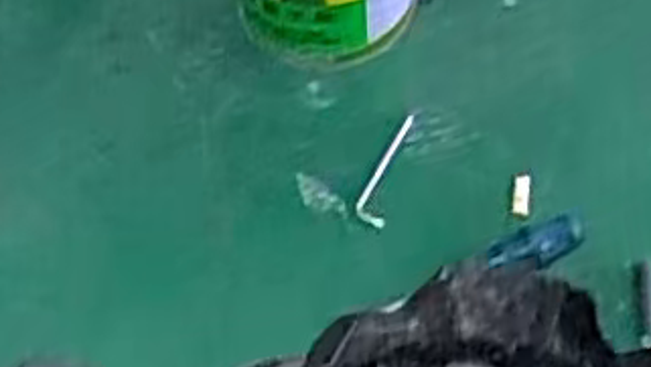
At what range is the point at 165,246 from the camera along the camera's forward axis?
3.321 ft

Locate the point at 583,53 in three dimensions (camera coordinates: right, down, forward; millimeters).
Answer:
(217, -110, 1071)

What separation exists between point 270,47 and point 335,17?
0.058 meters

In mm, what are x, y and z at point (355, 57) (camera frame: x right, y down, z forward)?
(26, -108, 1082)

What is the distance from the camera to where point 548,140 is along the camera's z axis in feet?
3.402

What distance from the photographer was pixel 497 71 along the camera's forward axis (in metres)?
1.077

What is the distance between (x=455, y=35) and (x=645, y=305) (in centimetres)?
28.8

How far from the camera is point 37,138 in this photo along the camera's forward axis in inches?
41.48

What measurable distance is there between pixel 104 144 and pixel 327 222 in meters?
0.196

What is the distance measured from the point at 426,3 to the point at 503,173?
0.573ft

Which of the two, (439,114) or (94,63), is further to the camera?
(94,63)

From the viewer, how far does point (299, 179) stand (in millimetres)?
1018

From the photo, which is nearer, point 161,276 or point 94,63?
point 161,276

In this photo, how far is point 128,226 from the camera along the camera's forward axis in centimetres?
101.1

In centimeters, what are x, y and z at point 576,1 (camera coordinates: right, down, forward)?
(22.1, -16.1, 111.3)

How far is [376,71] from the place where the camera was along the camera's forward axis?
1085 mm

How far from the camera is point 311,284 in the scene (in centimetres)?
102.2

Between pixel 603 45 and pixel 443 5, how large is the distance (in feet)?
0.465

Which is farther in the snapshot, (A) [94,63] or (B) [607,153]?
(A) [94,63]

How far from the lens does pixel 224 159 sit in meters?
1.028

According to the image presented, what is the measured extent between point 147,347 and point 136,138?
17.0cm
